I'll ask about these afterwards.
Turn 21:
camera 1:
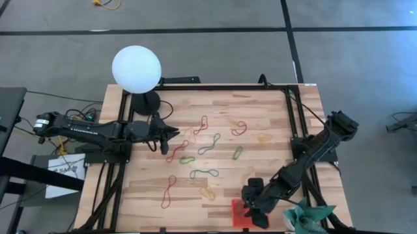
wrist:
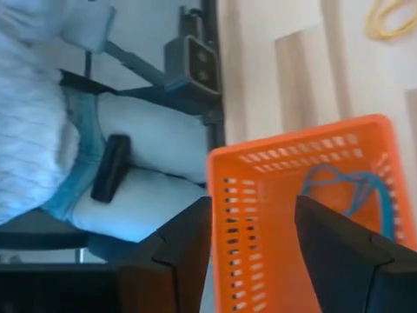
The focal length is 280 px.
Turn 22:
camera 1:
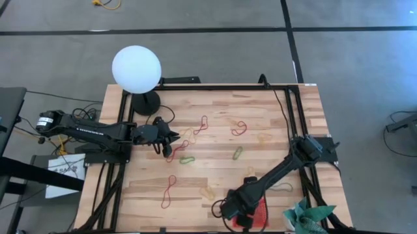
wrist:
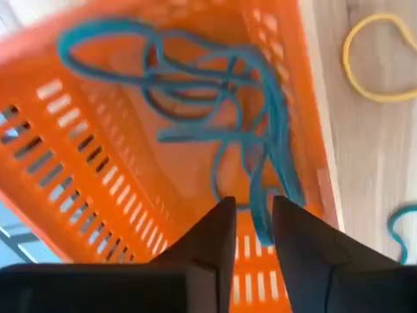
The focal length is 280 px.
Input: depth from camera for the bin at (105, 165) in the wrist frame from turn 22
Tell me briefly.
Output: Roughly 14.8 centimeters.
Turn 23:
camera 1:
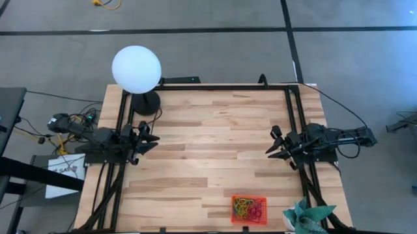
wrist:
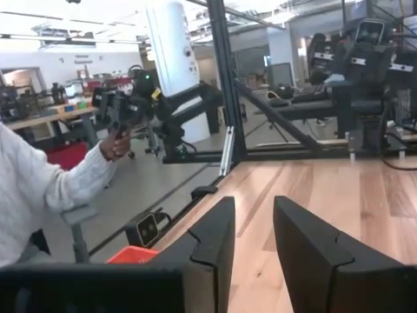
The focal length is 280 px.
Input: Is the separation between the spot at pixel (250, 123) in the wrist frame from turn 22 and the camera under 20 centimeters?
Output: yes
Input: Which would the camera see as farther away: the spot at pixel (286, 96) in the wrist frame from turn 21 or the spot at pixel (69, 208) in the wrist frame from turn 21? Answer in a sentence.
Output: The spot at pixel (69, 208) in the wrist frame from turn 21 is further away.
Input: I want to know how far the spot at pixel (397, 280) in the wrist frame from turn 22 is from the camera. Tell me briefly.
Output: 3.8 centimeters, roughly.
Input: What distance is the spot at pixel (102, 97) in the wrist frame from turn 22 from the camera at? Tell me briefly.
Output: 13.6 centimeters.
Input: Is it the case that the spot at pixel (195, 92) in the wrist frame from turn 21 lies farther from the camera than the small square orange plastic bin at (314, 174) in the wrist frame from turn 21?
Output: yes
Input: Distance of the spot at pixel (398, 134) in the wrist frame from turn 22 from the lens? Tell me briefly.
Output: 12.9 centimeters, roughly.
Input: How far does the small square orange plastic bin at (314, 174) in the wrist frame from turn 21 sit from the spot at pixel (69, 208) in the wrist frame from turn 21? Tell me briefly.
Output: Roughly 56.2 centimeters in a straight line.
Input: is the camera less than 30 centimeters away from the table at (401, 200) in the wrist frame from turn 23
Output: no
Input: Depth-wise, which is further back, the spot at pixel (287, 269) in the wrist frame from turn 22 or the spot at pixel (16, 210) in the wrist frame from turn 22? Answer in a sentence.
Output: The spot at pixel (16, 210) in the wrist frame from turn 22 is farther.
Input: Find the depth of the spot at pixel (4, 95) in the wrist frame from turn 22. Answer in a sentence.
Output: It's about 10.5 centimeters away.
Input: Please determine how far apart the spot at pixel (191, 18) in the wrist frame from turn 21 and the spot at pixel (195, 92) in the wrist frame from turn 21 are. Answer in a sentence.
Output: They're about 8.0 centimeters apart.
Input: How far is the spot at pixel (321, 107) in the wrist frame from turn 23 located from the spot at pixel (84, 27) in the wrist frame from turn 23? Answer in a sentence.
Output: It's about 442.0 centimeters.
